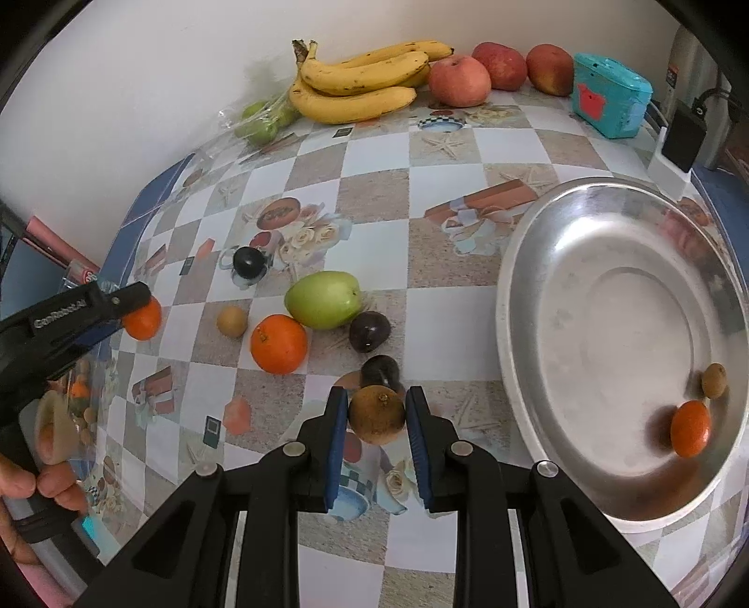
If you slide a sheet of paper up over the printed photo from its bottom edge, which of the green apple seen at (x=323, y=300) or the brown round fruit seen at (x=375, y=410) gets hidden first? The brown round fruit
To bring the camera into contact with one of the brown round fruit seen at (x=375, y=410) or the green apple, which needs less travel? The brown round fruit
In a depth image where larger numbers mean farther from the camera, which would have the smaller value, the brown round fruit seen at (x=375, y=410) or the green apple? The brown round fruit
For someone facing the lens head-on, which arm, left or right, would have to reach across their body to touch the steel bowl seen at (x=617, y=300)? Right
